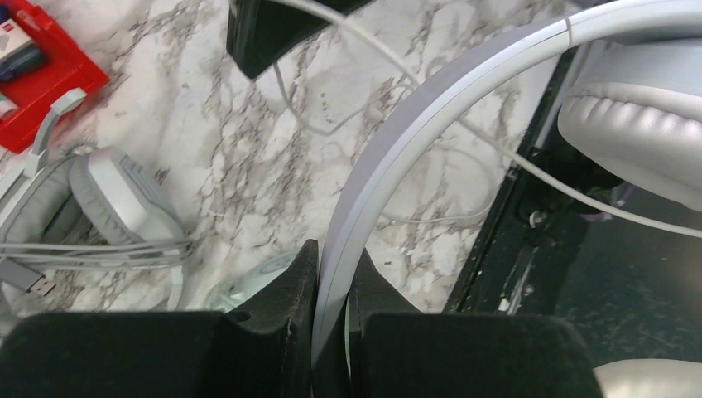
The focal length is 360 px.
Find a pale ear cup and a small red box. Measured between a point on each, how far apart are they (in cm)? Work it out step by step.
Pale ear cup: at (96, 206), depth ≈ 30.5 cm
Small red box: at (69, 72), depth ≈ 39.4 cm
Gap in the image plane ≈ 17.7 cm
Depth gap = 39.4 − 30.5 = 8.9 cm
Straight-line distance = √(gap in the image plane² + depth gap²) = √(17.7² + 8.9²) = 19.8 cm
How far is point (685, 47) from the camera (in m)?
0.09
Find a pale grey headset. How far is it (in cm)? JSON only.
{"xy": [630, 119], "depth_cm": 9.8}
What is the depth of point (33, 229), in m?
0.30
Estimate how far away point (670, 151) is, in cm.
9.3
